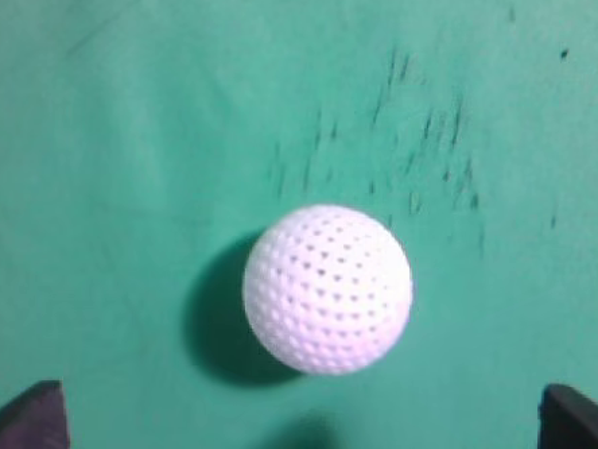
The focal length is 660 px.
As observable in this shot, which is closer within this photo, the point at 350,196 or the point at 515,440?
the point at 515,440

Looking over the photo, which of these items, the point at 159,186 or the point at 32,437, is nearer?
the point at 32,437

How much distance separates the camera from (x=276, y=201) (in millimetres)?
179

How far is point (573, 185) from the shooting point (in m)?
0.179

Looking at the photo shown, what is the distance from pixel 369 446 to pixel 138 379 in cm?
6.7

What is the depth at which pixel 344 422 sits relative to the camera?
184 millimetres

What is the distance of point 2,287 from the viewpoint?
18.0cm

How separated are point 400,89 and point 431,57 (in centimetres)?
1.2

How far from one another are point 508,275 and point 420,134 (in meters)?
0.046

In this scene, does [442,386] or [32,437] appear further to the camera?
[442,386]

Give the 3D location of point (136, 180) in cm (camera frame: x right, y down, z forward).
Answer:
(-4.3, -1.2, 17.8)

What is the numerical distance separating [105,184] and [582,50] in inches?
5.17

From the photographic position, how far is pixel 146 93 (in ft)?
0.578

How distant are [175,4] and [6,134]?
0.057m

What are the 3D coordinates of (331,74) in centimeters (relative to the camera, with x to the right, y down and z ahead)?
(0.9, -4.0, 17.6)

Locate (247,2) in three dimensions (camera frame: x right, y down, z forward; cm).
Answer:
(-1.4, -5.8, 17.5)

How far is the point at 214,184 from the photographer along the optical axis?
178 mm

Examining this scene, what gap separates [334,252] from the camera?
14.4 centimetres

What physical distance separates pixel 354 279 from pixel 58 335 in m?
0.089

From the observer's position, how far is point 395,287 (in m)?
0.147

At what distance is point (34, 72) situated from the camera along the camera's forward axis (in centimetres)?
17.6
